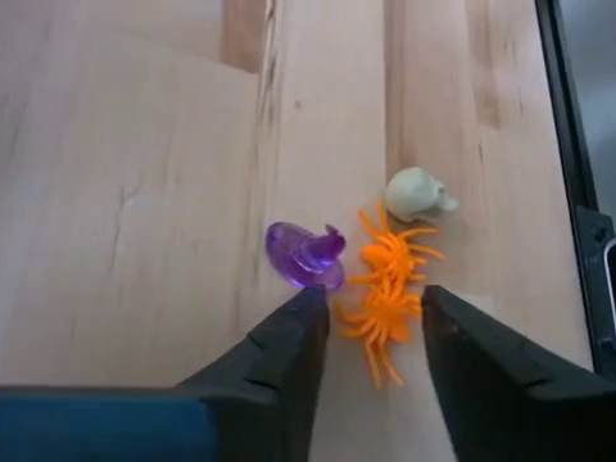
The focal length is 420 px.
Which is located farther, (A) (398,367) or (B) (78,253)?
(A) (398,367)

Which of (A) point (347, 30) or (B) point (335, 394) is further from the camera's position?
(A) point (347, 30)

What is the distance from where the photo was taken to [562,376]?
5.9 centimetres

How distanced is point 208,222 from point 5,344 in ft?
0.152

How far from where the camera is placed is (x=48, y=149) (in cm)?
9.5

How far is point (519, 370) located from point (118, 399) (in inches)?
2.17

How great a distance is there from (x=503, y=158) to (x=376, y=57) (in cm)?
6.4

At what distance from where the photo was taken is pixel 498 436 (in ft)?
0.212

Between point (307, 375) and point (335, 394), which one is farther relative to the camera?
point (335, 394)

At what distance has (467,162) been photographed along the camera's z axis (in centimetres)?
15.0

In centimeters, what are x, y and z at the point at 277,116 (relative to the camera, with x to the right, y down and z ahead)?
(-0.8, -3.3, 12.1)

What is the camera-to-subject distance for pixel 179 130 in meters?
0.108

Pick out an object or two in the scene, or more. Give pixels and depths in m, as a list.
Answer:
- purple witch hat (307, 252): 0.108 m
- pale skull (416, 193): 0.119 m

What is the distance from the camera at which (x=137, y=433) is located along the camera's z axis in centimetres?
3.6

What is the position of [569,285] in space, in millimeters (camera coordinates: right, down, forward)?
(103, 22, 156)

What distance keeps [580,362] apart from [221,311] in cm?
13.5

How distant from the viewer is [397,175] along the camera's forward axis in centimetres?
12.5

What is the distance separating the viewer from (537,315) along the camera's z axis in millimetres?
145
